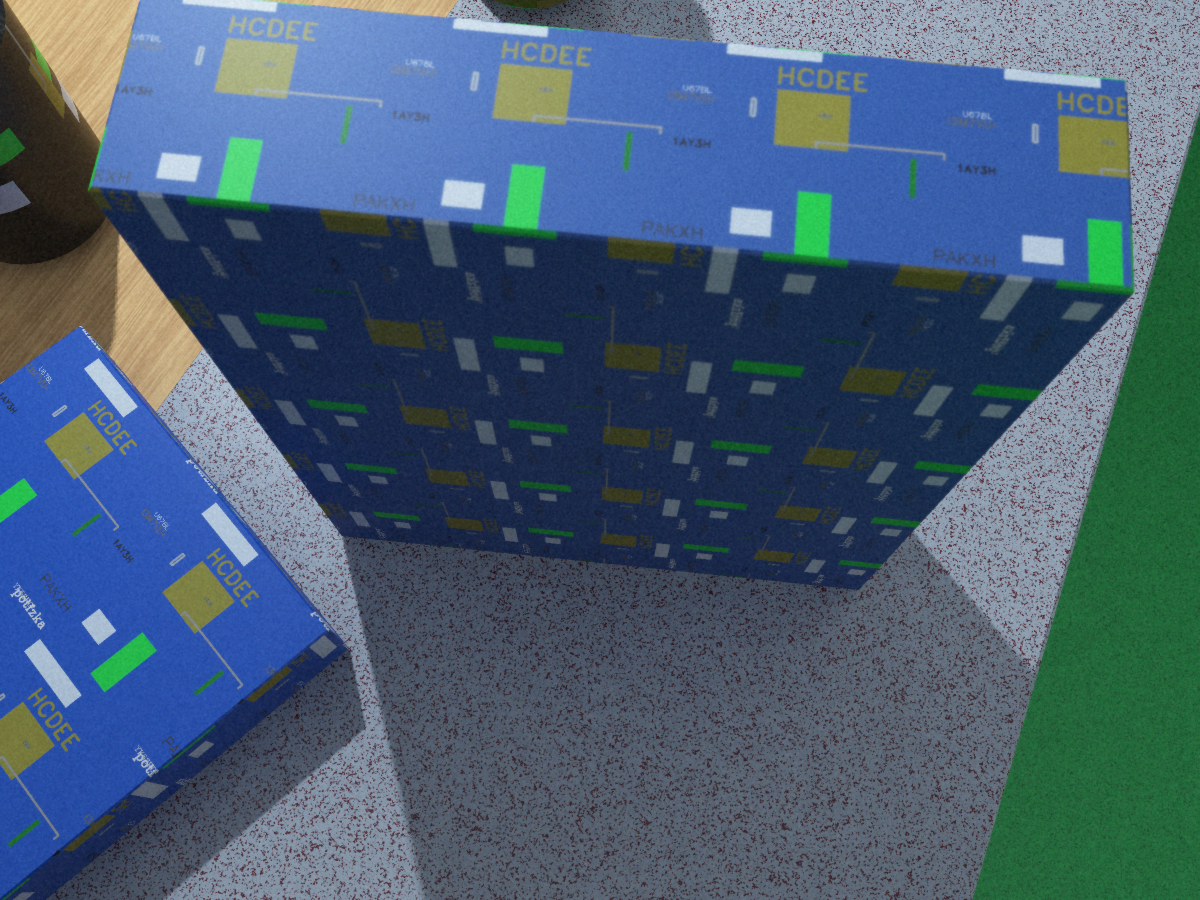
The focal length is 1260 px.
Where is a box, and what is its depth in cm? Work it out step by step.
Location: (615, 272)
Edges: (136, 256), (1086, 343)
Size in pixels = √((1086 − 136)² + (343 − 256)²) = 954 px
True size ≈ 22.0 cm
Distance = focal length × true size ÷ size in pixels = 1260 × 22.0 ÷ 954 = 29.1 cm
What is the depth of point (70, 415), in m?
0.51
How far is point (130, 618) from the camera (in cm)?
48.2
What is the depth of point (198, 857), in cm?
49.4
